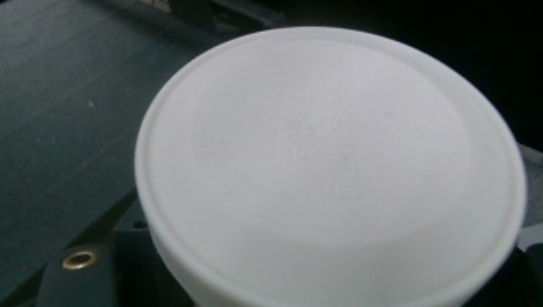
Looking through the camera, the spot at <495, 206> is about 69 millimeters away.
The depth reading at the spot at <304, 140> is 77 millimeters.
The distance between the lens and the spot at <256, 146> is 76 millimeters.
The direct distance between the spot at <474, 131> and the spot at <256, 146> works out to 48 millimeters.
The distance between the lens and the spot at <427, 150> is 76 millimeters.
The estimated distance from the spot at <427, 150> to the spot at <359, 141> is 14 millimeters.
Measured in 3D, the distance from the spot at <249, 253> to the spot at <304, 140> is 27 millimeters.
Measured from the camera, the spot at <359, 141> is 77 millimeters away.
